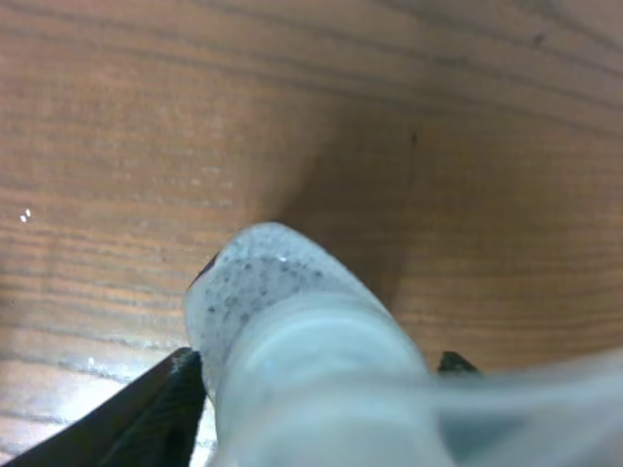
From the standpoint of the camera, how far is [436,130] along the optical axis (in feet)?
0.69

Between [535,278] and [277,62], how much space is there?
0.17 metres

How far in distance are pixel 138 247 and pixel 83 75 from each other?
8.3 cm

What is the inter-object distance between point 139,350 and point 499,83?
0.22m

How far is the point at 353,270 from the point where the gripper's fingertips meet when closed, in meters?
0.11

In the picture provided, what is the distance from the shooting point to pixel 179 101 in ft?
0.65

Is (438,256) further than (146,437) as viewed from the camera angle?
Yes

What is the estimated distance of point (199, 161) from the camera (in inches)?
7.75

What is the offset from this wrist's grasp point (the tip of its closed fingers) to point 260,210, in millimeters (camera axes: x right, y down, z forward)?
(-24, -45, 104)

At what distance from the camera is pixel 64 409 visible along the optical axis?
188mm

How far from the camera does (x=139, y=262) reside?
193 millimetres

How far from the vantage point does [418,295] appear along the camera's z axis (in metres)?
0.21

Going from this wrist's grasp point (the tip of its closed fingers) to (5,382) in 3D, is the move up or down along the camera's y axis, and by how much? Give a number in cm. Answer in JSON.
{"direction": "down", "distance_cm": 3.1}

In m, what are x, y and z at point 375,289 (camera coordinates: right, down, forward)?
(0.031, 0.027, 0.203)

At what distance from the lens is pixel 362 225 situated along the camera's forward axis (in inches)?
8.02

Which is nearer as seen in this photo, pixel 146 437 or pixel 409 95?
pixel 146 437

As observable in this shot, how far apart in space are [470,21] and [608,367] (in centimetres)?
19.1

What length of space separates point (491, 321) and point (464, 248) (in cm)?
3.9

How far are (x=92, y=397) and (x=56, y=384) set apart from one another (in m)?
0.02

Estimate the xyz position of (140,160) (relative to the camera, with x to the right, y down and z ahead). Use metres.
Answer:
(-0.079, -0.034, 0.194)

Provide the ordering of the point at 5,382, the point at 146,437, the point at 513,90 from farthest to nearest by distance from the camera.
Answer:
the point at 513,90
the point at 5,382
the point at 146,437

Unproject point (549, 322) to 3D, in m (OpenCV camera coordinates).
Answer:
(0.121, 0.045, 0.212)

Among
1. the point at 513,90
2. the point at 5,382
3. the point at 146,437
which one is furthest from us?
the point at 513,90

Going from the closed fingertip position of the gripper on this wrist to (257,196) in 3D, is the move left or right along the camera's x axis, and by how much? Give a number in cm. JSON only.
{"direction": "left", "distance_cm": 2.6}

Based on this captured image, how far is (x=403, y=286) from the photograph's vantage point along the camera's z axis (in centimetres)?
20.5

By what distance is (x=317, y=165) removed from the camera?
202 mm
